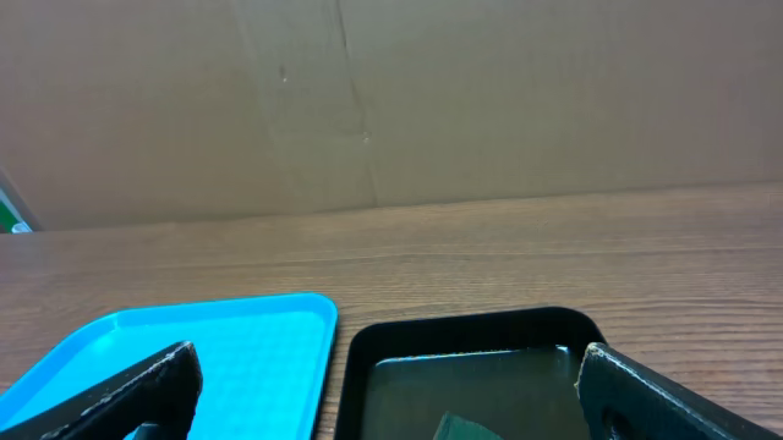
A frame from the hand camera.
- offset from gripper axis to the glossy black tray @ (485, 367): 7.6 cm right / 16.8 cm down.
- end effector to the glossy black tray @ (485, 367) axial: 16.7 cm.
